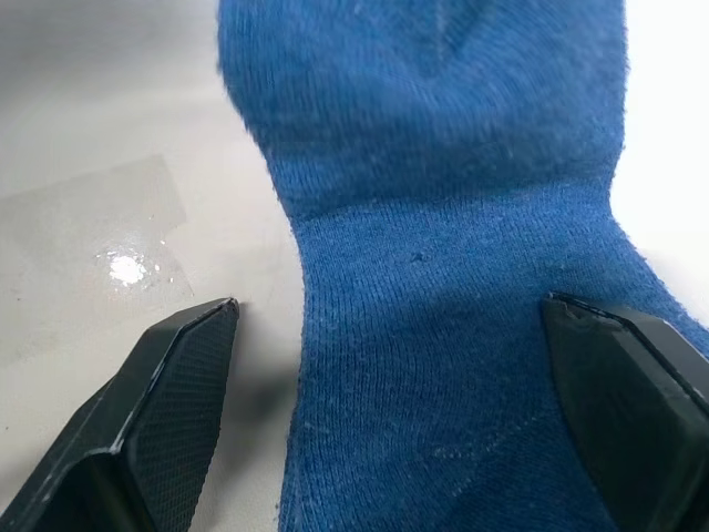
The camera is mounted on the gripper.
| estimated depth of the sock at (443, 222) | 3.9 inches |
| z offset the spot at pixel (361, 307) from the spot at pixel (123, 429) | 1.3 inches |
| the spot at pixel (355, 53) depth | 3.2 inches |
